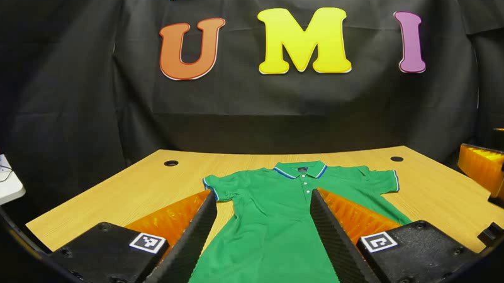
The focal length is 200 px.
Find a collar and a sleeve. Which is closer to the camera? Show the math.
Collar: pixel (315, 167), depth ~ 59.0 cm
Sleeve: pixel (379, 181), depth ~ 46.5 cm
Comparison: 46.5 < 59.0
Closer: sleeve
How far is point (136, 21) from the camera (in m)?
0.702
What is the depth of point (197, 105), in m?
0.726
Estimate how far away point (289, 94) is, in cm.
69.0
